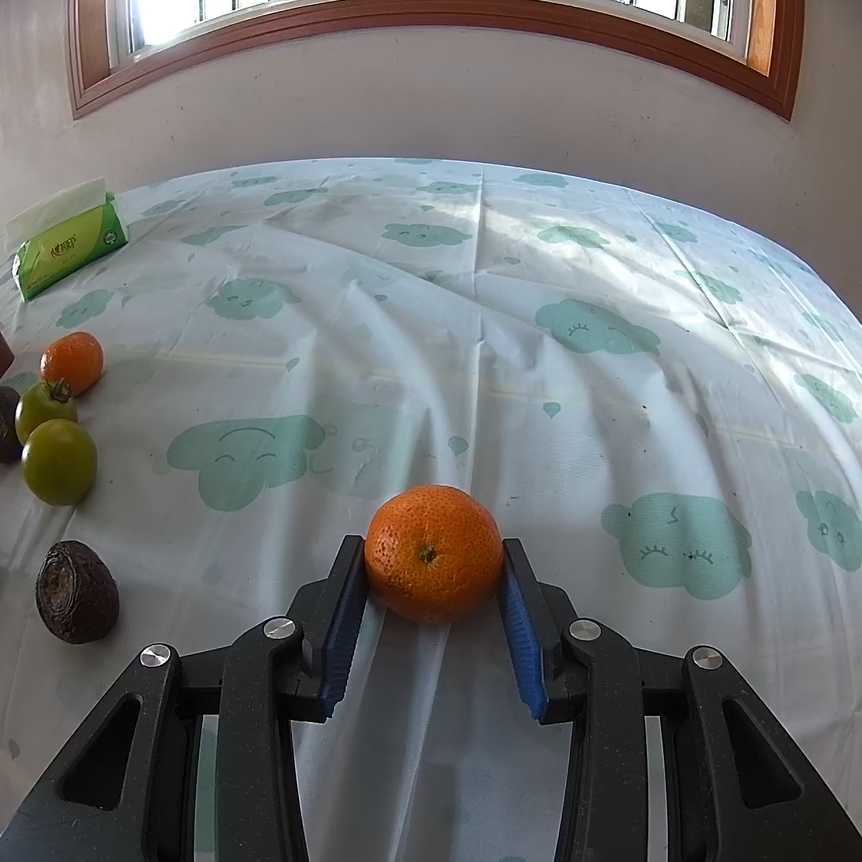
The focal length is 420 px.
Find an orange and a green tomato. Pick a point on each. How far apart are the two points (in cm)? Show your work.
Orange: pixel (433, 552), depth ≈ 10.2 cm
Green tomato: pixel (71, 474), depth ≈ 12.0 cm
Gap across the image ≈ 14.2 cm
Depth gap = 12.0 - 10.2 = 1.8 cm
Straight-line distance = sqrt(gap across the image^2 + depth gap^2) = sqrt(14.2^2 + 1.8^2) = 14.3 cm
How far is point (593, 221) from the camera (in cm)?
33.1
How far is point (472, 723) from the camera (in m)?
0.10
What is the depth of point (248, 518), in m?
0.14
